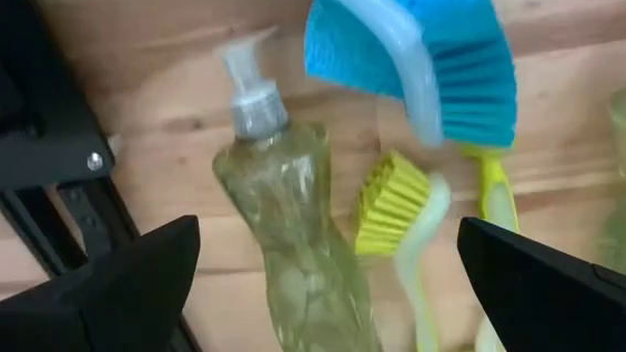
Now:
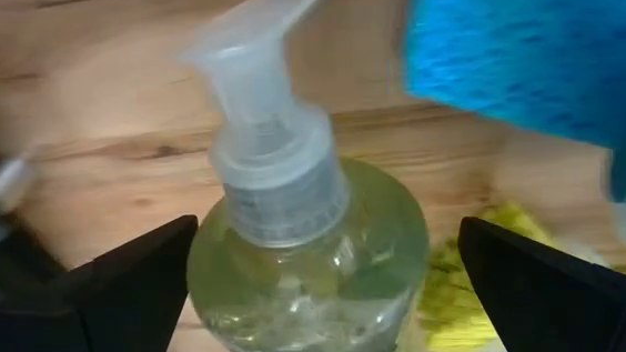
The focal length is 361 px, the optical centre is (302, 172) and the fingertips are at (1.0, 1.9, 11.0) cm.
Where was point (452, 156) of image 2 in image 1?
[351, 121]
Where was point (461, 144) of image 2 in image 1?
[354, 113]
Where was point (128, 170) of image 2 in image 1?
[175, 139]
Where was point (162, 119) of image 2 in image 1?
[199, 105]
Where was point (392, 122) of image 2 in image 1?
[313, 102]
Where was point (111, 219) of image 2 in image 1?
[161, 174]
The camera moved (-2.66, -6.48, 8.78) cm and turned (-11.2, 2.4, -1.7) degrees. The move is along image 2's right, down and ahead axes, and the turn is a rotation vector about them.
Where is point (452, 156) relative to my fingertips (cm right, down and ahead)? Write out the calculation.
Same point in image 1: (351, 121)
Lens distortion: small
Corrected for the turn = (351, 121) rotated by (11.2, -2.4, 1.7) degrees = (340, 48)
Shift in x = 340 − 452 = -112 px
Pixels from centre = 340 − 302 = 38 px
Depth = (focal length × move right − pixels from centre × move ahead) ÷ shift = (361 × (-2.66) − 38 × 8.78) ÷ (-112) = (-960.26 − 333.64) ÷ (-112) = -1293.9 ÷ (-112) = 11.6 cm
Right of the camera = (x − centre x) × depth ÷ focal length = (452 − 302) × 11.6 ÷ 361 = 4.8 cm
Down from the camera = (y − centre y) × depth ÷ focal length = (156 − 172) × 11.6 ÷ 361 = -0.5 cm
Offset = (right, down, depth) − fingertips = (4.8, -0.5, 11.6) − (1.0, 1.9, 11.0) = (3.8, -2.4, 0.6) cm
If I closed now, would that point be between the fingertips? no
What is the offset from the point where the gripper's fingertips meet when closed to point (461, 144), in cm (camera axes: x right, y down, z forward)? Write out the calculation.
Same point in image 1: (354, 113)
Lens distortion: small
Corrected for the turn = (354, 113) rotated by (11.2, -2.4, 1.7) degrees = (344, 39)
Shift in x = 344 − 461 = -117 px
Pixels from centre = 344 − 302 = 42 px
Depth = (focal length × move right − pixels from centre × move ahead) ÷ shift = (361 × (-2.66) − 42 × 8.78) ÷ (-117) = (-960.26 − 368.76) ÷ (-117) = -1329.02 ÷ (-117) = 11.4 cm
Right of the camera = (x − centre x) × depth ÷ focal length = (461 − 302) × 11.4 ÷ 361 = 5.0 cm
Down from the camera = (y − centre y) × depth ÷ focal length = (144 − 172) × 11.4 ÷ 361 = -0.9 cm
Offset = (right, down, depth) − fingertips = (5.0, -0.9, 11.4) − (1.0, 1.9, 11.0) = (4.0, -2.8, 0.4) cm
If I closed now, would that point be between the fingertips? no
